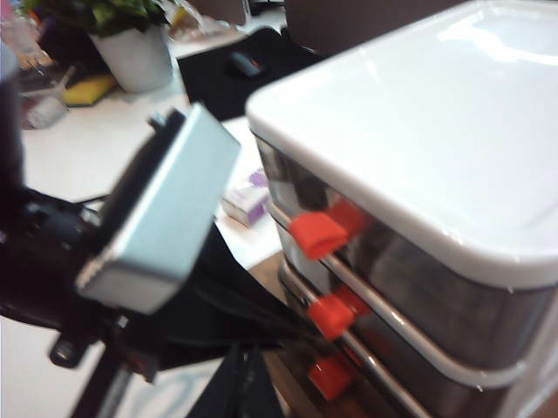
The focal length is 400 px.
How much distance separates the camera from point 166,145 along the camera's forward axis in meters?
0.134

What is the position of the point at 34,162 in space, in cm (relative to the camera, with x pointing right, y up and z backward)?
(-44.4, 8.1, -70.9)

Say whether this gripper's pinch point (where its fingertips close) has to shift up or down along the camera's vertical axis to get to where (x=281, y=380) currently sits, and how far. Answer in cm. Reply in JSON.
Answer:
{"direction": "down", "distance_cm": 6.6}

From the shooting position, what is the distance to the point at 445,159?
119 millimetres

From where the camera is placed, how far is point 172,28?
116.3cm

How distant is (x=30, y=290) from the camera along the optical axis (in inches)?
6.73

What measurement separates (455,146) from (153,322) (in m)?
0.140

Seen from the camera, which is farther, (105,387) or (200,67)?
(200,67)

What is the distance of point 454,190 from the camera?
0.108 metres

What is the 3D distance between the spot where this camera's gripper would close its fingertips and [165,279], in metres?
0.037

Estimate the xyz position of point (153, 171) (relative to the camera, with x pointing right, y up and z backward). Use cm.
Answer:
(-4.1, 1.1, -12.5)

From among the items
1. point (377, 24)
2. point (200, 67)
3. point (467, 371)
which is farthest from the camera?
point (200, 67)

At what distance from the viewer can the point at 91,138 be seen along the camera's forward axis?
745mm

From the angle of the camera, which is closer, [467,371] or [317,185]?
[467,371]

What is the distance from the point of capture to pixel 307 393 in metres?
0.227

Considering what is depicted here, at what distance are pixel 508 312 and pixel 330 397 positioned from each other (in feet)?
0.430

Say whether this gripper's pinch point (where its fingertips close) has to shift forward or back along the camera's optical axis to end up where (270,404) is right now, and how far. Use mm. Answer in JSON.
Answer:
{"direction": "back", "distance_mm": 18}

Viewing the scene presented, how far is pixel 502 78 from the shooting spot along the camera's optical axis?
15.2 cm

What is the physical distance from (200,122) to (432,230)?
89 millimetres

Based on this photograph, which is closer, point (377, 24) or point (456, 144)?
point (456, 144)

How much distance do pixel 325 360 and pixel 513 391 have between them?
0.098 meters

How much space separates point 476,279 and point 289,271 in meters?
0.138

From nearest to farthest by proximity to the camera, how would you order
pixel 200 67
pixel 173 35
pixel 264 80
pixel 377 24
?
pixel 377 24, pixel 264 80, pixel 200 67, pixel 173 35

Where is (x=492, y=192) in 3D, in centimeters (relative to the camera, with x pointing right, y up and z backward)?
(5.5, 0.4, -10.4)

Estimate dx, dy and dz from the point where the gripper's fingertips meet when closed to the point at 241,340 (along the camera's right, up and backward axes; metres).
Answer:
(-0.011, -0.027, -0.097)

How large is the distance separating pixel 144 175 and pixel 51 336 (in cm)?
36.6

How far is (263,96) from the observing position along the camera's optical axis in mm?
167
